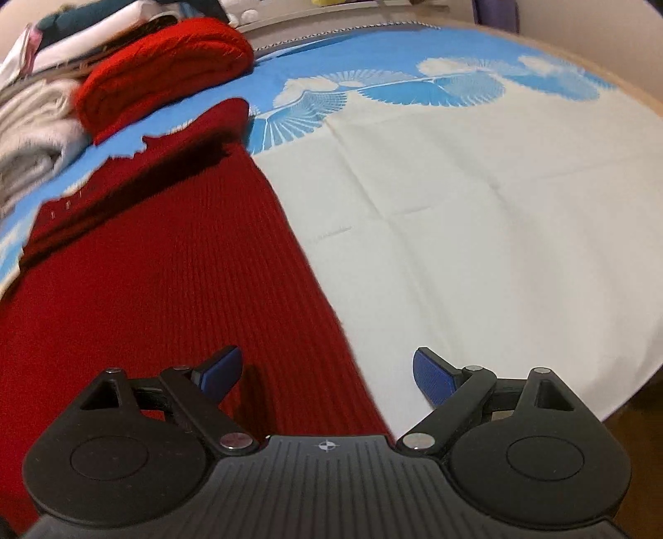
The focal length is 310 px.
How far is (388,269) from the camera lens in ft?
0.75

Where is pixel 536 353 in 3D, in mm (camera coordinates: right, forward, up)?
(130, 160, -46)

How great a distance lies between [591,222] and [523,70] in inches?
22.26

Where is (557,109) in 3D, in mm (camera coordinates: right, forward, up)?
(399, 372, 298)

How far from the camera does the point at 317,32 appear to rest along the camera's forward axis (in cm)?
105.2

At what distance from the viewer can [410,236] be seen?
9.76 inches

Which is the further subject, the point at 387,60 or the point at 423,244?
the point at 387,60

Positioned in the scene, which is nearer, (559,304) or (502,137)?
(559,304)

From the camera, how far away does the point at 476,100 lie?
1.321ft

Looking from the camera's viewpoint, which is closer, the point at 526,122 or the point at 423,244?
the point at 423,244

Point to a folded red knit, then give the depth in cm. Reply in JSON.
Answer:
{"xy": [165, 70], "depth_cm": 65.1}

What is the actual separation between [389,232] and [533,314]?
0.13 meters

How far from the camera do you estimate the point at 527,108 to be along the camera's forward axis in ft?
1.25

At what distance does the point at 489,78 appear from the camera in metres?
0.47

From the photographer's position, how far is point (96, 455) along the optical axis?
0.04 metres

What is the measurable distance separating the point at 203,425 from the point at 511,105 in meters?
0.57

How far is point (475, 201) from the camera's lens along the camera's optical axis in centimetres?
26.2

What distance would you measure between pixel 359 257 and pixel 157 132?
65.5 centimetres
